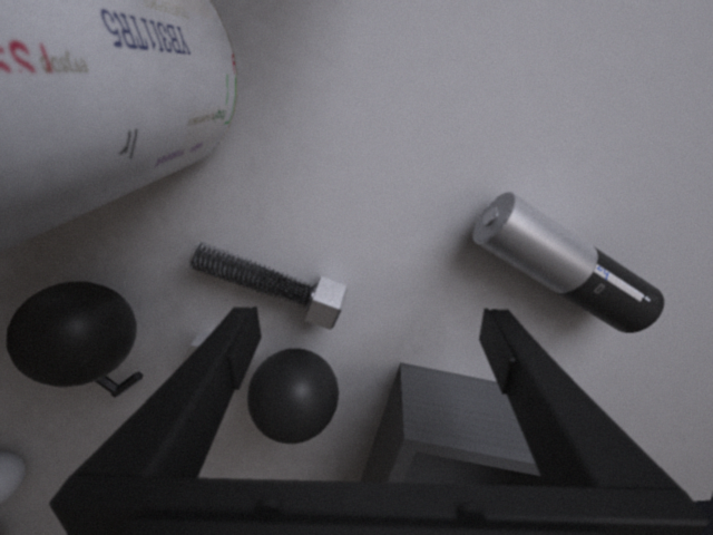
(1) on the wrist cam picture how far up or down is the ball seen at 292,396 from where the fingers aim
A rough figure will do.
Solution: Down by 3 centimeters
(2) I'm trying to aim at the tray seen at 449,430 — tell me the sideways and up/down shift. A rough figure will do.
Solution: Right by 3 centimeters, down by 5 centimeters
(3) For the fingertips to meet the battery, what sideways, vertical and forward/back shift is required? A rough figure will do.
Solution: Right by 7 centimeters, up by 2 centimeters, forward by 1 centimeter
(4) From the TCP, which is closer: the spot at 157,215 or the bolt?
Solution: The bolt
(5) If I want the fingers aimed exactly at the ball seen at 71,333, how do I shift them without going forward? A rough figure will do.
Solution: Left by 11 centimeters, down by 1 centimeter
